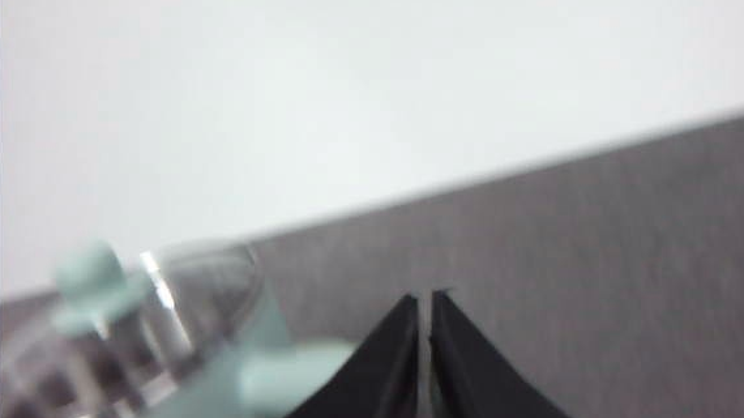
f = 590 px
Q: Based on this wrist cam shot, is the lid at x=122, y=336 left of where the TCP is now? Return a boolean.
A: True
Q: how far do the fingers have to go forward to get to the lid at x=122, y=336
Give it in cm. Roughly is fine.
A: 15 centimeters
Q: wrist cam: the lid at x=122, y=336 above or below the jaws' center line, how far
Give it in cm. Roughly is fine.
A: Down 12 centimeters
